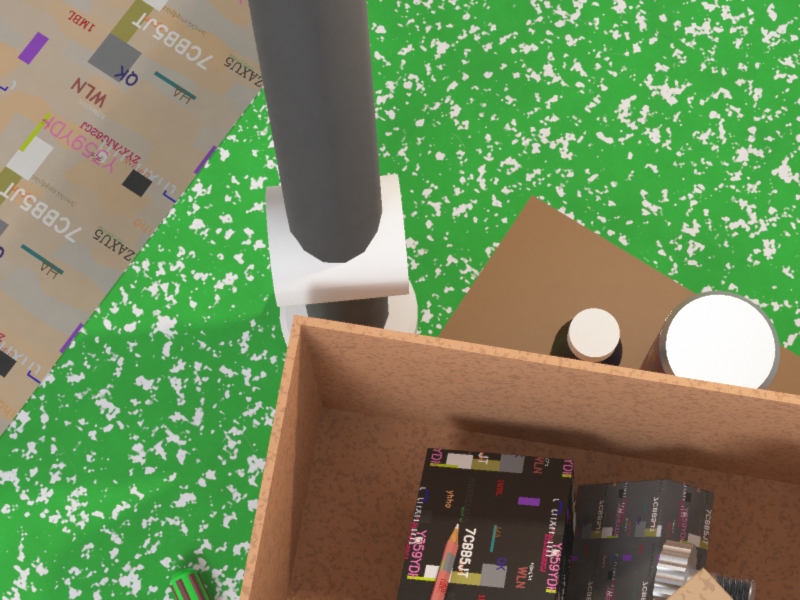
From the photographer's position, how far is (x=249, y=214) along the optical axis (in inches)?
46.46

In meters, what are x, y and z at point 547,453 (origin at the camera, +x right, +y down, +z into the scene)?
(0.098, 0.102, 1.129)

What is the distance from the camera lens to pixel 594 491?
1085mm

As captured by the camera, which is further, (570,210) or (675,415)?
(570,210)

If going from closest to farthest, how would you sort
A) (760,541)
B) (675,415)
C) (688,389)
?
(688,389), (675,415), (760,541)

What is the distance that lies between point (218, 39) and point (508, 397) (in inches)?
39.56

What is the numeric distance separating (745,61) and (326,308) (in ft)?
1.261

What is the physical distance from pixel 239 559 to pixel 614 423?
0.875 feet

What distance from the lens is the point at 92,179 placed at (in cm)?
187.5

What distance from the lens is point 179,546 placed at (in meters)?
1.119

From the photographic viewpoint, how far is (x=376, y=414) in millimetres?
1132

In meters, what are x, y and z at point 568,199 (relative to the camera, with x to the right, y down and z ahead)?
(0.117, -0.070, 1.181)

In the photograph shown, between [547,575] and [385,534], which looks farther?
[385,534]

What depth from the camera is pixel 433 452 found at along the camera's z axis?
105.9 centimetres

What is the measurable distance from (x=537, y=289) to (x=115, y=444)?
30.4 cm

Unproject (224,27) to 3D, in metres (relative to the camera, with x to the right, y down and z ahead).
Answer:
(-0.198, -0.308, 1.922)

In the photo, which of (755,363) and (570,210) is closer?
(755,363)

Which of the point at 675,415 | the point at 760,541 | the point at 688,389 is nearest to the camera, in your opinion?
the point at 688,389

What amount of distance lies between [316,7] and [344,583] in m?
0.485

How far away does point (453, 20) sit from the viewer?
1.218 metres

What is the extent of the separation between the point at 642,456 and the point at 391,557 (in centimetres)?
17.8

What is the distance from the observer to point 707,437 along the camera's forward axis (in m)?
1.030

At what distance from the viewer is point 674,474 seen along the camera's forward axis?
112.4 centimetres
